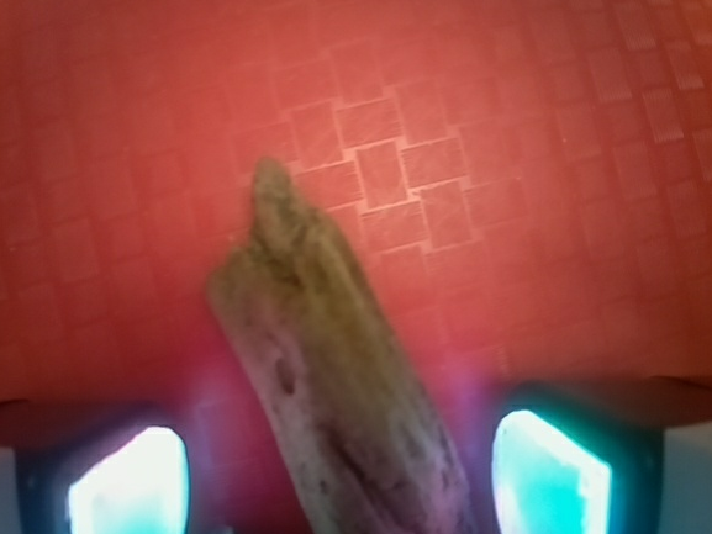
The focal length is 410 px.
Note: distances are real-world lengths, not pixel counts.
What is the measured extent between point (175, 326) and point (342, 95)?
5.2 cm

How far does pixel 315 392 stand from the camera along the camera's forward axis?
0.073 m

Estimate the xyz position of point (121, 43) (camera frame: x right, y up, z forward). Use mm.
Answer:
(-44, 43, 72)

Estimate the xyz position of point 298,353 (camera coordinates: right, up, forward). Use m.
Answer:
(-0.010, -0.016, 0.073)

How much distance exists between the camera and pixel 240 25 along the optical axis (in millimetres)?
74

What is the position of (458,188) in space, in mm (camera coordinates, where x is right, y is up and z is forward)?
(19, 14, 76)

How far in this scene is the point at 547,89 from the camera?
0.078 meters

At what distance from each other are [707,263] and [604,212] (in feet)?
0.083

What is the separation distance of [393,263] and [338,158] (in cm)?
2.2

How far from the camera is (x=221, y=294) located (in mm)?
73

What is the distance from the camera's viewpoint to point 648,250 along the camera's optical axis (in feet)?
0.258

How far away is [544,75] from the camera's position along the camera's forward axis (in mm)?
78

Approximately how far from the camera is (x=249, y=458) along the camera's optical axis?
7.3cm

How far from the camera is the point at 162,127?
0.237 ft

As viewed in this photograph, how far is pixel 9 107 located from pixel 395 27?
0.076 m

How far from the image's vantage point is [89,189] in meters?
0.070

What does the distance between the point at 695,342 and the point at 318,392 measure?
75 millimetres

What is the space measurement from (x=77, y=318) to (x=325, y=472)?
5.4cm
